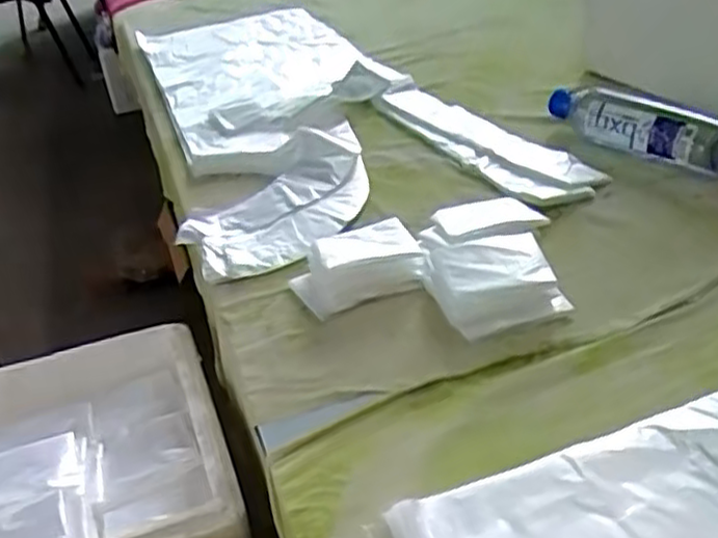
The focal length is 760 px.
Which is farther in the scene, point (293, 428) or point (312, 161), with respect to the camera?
point (312, 161)

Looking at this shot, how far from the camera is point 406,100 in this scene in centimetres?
102.5

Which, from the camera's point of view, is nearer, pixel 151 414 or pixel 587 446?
pixel 587 446

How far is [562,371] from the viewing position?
547 millimetres

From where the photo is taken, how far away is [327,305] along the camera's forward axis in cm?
63.4

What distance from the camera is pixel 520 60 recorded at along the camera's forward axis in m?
1.108

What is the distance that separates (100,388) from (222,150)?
35.4 cm

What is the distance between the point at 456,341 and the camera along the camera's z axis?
0.586m

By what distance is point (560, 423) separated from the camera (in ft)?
1.688

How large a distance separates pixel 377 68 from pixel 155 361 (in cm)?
53.3

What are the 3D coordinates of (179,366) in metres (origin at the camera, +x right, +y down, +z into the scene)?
(-0.167, 0.090, 0.700)

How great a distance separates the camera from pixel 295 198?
0.790 metres

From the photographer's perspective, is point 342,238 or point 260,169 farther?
point 260,169

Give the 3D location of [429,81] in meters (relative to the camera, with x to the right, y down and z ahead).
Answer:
(0.100, -0.267, 1.075)

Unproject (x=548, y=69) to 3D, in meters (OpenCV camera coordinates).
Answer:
(0.280, -0.296, 1.120)

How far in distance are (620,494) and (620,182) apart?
1.283 feet

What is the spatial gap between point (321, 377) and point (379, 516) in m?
0.139

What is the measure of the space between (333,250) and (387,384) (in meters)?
0.141

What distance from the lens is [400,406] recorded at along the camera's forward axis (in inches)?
21.03

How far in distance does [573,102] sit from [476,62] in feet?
0.878

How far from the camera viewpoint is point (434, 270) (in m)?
0.625

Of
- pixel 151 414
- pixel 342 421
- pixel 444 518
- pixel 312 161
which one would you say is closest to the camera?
pixel 444 518

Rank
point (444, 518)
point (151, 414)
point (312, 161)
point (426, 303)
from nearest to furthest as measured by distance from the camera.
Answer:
point (444, 518) → point (426, 303) → point (151, 414) → point (312, 161)
